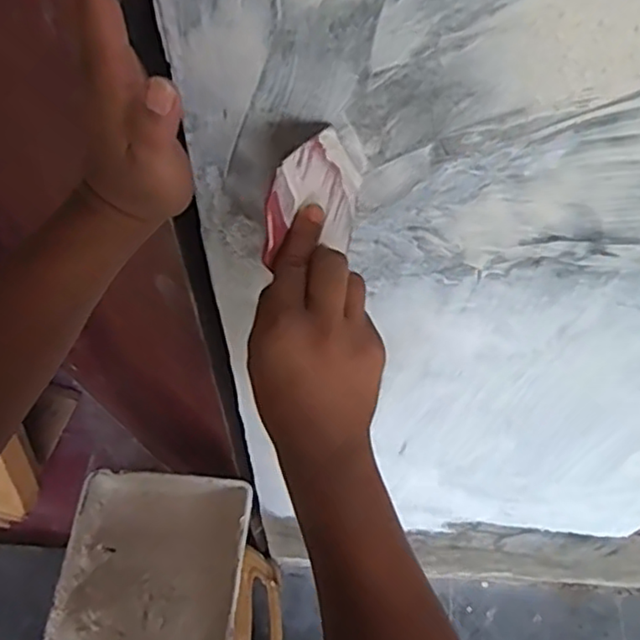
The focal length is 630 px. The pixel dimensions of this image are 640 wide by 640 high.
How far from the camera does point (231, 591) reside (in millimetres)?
946

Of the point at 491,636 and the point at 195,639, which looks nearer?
the point at 195,639

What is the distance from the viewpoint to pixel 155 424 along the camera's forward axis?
4.396 ft

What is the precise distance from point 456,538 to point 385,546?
864 millimetres

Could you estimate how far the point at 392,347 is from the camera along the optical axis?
24.55 inches

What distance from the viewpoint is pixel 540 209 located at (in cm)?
46.0

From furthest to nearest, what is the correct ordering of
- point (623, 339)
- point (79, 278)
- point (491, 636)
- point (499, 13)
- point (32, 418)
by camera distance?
point (32, 418) → point (491, 636) → point (623, 339) → point (79, 278) → point (499, 13)

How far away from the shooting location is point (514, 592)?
1397 millimetres

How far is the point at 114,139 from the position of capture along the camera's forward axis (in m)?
0.358

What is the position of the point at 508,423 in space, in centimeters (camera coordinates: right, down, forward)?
(22.8, 12.4, 75.0)

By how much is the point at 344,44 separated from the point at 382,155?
3.25 inches

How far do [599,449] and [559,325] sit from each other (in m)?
0.290

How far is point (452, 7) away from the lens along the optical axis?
34.8 centimetres

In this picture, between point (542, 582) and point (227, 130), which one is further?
point (542, 582)

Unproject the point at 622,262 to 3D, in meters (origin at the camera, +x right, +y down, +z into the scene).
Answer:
(0.238, -0.045, 0.493)

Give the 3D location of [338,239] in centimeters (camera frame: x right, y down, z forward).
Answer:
(1.3, -5.6, 44.8)

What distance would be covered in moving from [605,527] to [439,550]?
1.141ft

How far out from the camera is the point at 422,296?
0.563 m

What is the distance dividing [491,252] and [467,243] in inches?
0.85

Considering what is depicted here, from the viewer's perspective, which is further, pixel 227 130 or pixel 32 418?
pixel 32 418

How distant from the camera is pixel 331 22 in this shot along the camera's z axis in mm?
364

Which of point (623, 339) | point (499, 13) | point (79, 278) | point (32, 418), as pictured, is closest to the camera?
point (499, 13)

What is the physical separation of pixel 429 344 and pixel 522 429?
0.224m
